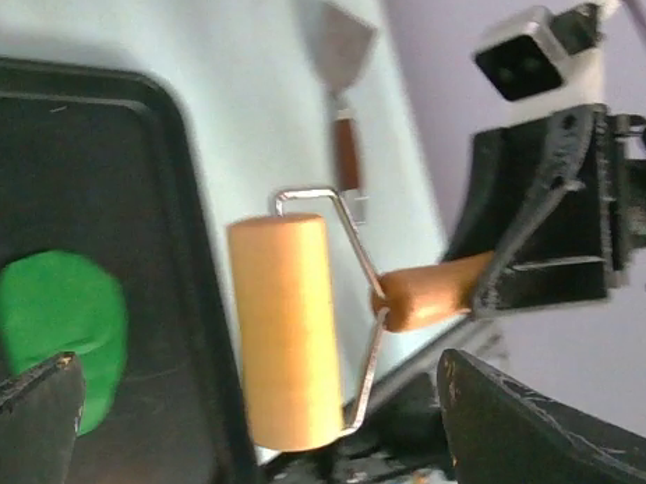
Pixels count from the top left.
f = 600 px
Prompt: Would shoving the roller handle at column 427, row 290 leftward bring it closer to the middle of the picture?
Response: yes

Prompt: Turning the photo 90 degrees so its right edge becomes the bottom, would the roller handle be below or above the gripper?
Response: below

